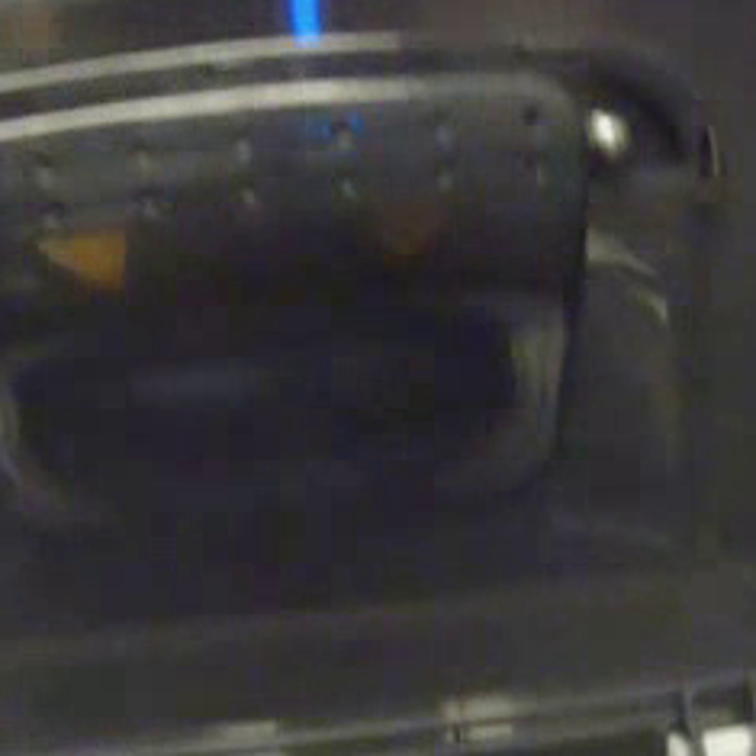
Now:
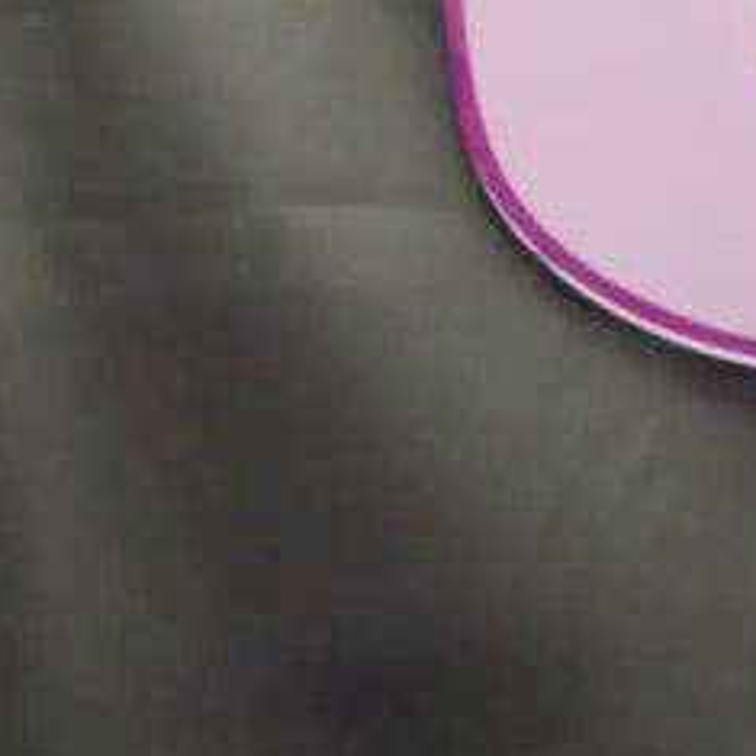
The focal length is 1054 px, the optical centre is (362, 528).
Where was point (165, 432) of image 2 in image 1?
out of view
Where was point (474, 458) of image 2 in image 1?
out of view
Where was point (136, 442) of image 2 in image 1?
out of view
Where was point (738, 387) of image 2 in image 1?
out of view
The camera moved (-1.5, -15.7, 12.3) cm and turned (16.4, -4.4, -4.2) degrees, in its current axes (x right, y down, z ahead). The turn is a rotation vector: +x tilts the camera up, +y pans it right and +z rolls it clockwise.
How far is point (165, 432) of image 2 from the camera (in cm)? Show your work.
Same point in image 1: out of view, so can't triangulate
Depth ≈ 29.7 cm
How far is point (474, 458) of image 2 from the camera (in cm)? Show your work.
Same point in image 1: out of view, so can't triangulate
Depth ≈ 30.0 cm
